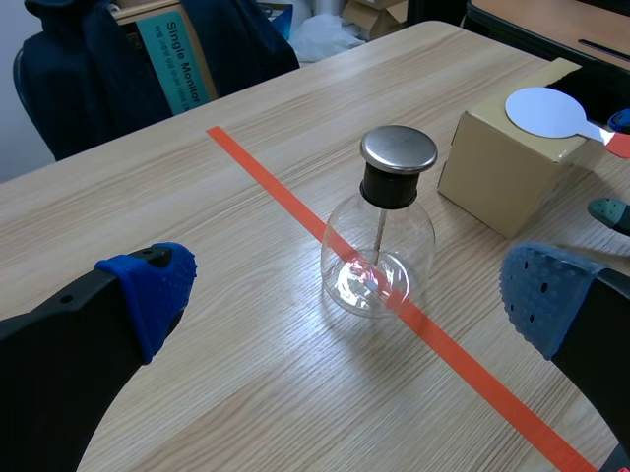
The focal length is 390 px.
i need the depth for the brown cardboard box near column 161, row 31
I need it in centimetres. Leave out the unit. 53.7
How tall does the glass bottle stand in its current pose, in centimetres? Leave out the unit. 15.4
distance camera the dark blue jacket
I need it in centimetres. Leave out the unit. 51.9
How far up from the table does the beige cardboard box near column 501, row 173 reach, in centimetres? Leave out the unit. 10.6
